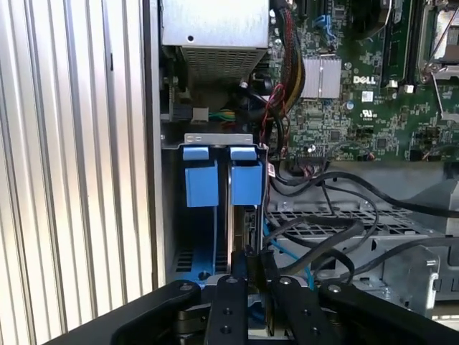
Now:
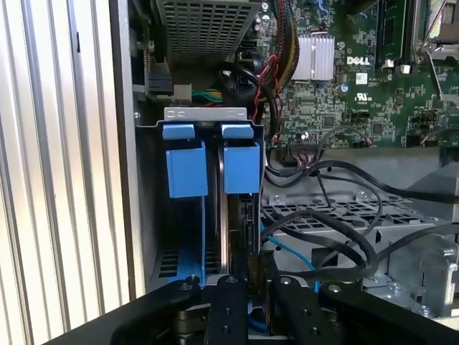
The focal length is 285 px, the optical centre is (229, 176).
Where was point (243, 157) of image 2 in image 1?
[248, 174]
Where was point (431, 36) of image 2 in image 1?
[436, 57]
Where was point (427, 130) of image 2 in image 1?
[431, 145]
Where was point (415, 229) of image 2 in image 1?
[407, 240]
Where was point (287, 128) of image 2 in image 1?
[296, 141]
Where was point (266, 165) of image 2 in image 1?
[273, 176]
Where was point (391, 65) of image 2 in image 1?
[395, 85]
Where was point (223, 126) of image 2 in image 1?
[232, 150]
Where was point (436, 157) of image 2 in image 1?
[440, 170]
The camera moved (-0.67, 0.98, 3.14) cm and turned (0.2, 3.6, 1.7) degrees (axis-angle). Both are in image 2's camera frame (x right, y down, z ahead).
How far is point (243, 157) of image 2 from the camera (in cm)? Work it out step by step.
Same point in image 1: (248, 174)
Lens distortion: small
With the camera's turn undone = (248, 174) rotated by (-0.2, -3.6, -1.7) degrees = (230, 175)
Parallax in y = 175 − 157 = 18 px
Pixels from centre = 175 − 176 = -1 px
Depth = (focal length × move down − pixels from centre × move ahead) ÷ parallax = (285 × 0.98 − (-1) × 3.14) ÷ 18 = (279.3 − (-3.14)) ÷ 18 = 282.44 ÷ 18 = 15.7 cm
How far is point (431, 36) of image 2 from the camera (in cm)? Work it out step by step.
Same point in image 1: (436, 57)
Lens distortion: small
With the camera's turn undone = (436, 57) rotated by (-0.2, -3.6, -1.7) degrees = (406, 57)
Parallax in x = 406 − 431 = -25 px
Pixels from centre = 406 − 229 = 177 px
Depth = (focal length × move right − pixels from centre × move ahead) ÷ parallax = (285 × (-0.67) − 177 × 3.14) ÷ (-25) = (-190.95 − 555.78) ÷ (-25) = -746.73 ÷ (-25) = 29.9 cm
